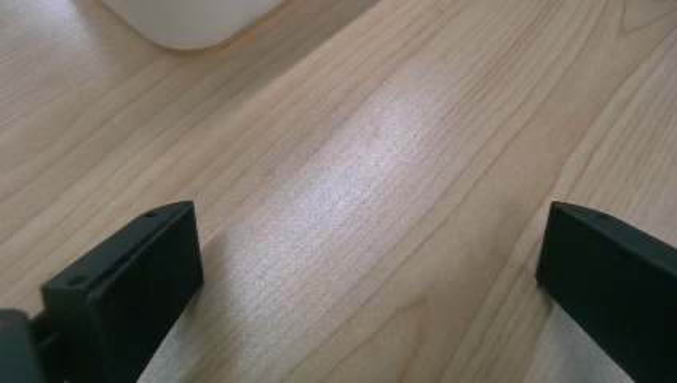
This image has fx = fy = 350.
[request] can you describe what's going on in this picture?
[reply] it's a close view of a light wood-grain surface with a shiny patch of reflected light in the middle. two black gripper fingers poke in from the lower left and right, with nothing between them. part of a smooth white object with a rounded corner shows at the top left.
[request] Find the depth of pixel x=510, y=163. Use cm.
[reply] approx. 11.2 cm
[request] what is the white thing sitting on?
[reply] it's sitting on the light wood-grain surface.
[request] Say the depth of pixel x=446, y=197. Use cm.
[reply] approx. 10.7 cm
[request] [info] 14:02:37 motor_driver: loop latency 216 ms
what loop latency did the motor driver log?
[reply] 216 ms
[request] what depth is pixel x=211, y=104 at
Use cm.
[reply] approx. 12.3 cm
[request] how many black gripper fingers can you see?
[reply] two
[request] Please report the distance between the lens and the white bin at x=187, y=21. Use cm.
[reply] approx. 11.3 cm
